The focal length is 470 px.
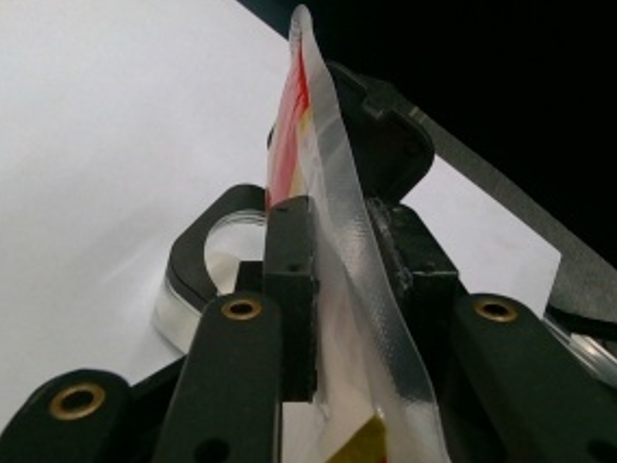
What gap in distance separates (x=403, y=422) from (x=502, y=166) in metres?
1.336

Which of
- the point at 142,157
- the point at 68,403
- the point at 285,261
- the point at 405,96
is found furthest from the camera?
the point at 405,96

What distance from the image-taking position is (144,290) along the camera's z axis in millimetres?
286

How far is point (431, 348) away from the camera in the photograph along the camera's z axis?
0.084 m

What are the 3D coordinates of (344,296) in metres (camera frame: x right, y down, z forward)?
(0.006, 0.012, 0.085)

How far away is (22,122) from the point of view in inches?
12.18

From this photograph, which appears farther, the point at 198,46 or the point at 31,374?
the point at 198,46

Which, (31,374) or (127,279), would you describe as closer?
(31,374)

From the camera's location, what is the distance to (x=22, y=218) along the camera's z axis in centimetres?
27.8

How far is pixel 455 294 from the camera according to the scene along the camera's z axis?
0.272ft

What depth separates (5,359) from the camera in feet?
0.782

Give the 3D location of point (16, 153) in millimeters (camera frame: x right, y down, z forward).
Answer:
(-191, -51, 297)

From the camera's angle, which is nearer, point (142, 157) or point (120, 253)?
point (120, 253)

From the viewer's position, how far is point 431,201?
1.382 feet

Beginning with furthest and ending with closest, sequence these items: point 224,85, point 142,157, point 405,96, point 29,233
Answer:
point 405,96, point 224,85, point 142,157, point 29,233

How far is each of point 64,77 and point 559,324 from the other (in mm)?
1419

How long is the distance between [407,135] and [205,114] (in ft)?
0.705

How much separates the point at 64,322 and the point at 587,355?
1.480 m

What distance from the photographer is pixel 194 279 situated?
0.215 metres

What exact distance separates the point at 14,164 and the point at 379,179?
0.235 metres

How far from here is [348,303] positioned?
8.4 cm

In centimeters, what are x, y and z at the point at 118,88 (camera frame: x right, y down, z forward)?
(-14.6, -11.0, 35.5)
